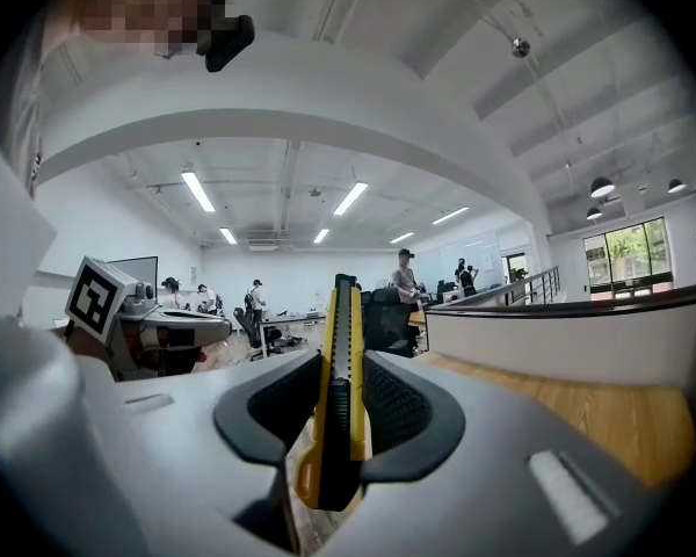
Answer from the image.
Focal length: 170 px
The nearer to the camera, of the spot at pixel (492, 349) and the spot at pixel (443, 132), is the spot at pixel (492, 349).
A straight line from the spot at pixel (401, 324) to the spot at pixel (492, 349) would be 1.00m long.
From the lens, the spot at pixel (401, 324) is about 1.64m away.
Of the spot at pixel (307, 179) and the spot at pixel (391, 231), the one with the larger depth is the spot at pixel (391, 231).
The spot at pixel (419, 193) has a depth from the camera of 4.56m.
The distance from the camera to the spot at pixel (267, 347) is 3.17m.
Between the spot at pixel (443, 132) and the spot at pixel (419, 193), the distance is 3.65m.
